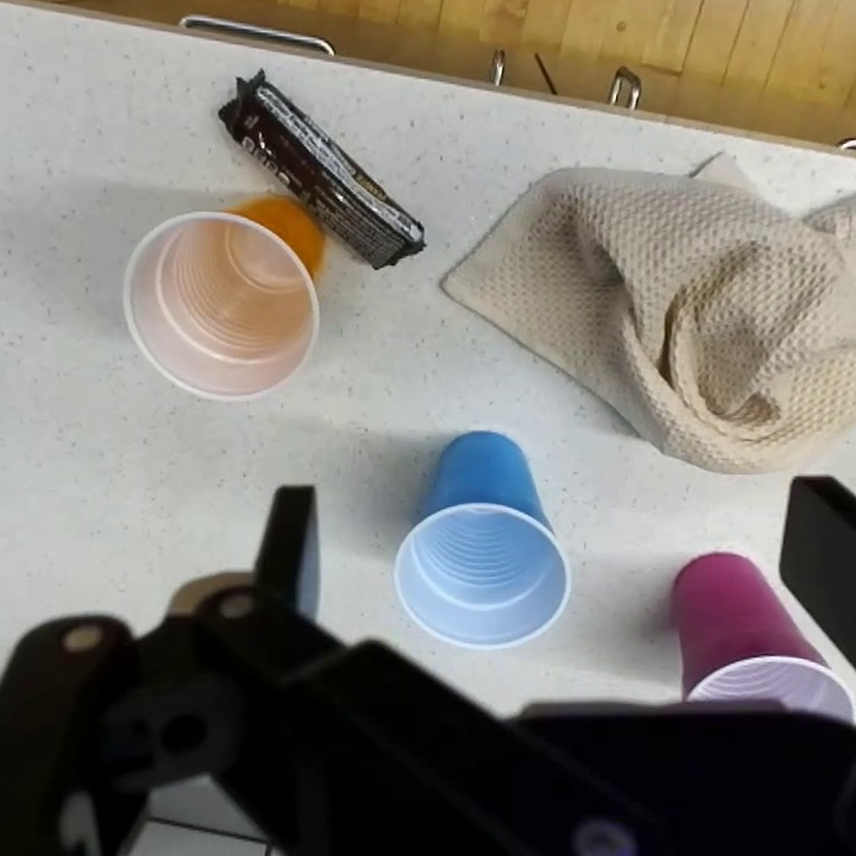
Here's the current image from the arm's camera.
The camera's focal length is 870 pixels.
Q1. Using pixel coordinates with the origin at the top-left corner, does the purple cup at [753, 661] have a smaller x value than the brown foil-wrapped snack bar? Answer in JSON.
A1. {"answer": "no"}

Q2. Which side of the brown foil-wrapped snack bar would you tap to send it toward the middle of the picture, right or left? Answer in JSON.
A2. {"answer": "left"}

